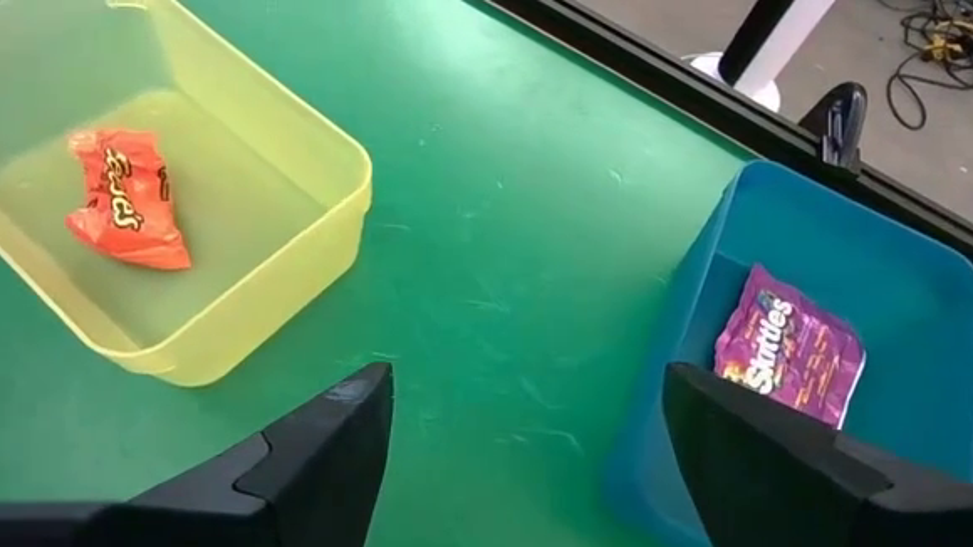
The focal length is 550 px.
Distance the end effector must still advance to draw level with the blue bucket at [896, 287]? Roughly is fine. The blue bucket at [896, 287]: 17 centimetres.
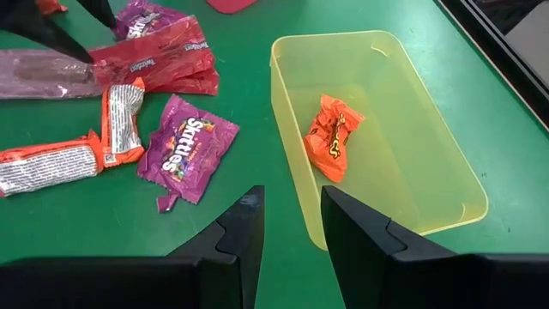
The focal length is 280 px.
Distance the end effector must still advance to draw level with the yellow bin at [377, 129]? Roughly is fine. The yellow bin at [377, 129]: 19 centimetres.
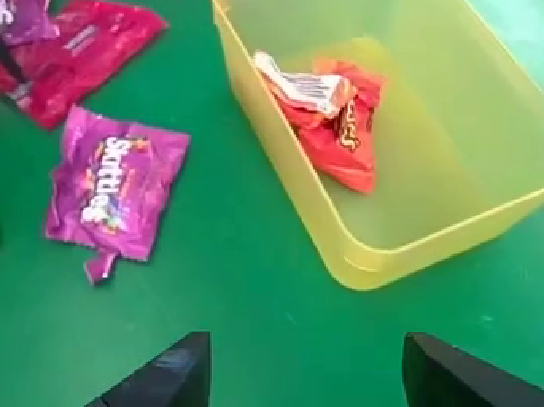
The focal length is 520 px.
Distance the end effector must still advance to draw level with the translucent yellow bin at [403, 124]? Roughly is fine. The translucent yellow bin at [403, 124]: 23 centimetres.
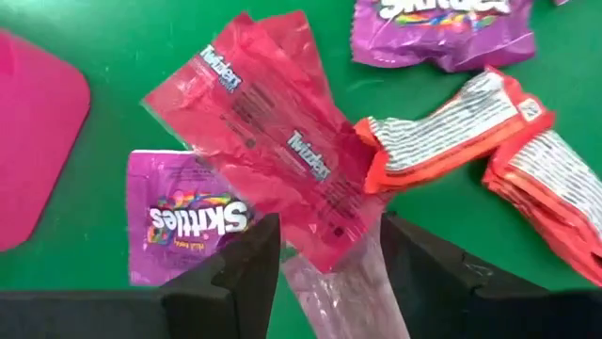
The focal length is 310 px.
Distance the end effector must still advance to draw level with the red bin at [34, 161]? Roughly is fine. The red bin at [34, 161]: 5 centimetres.
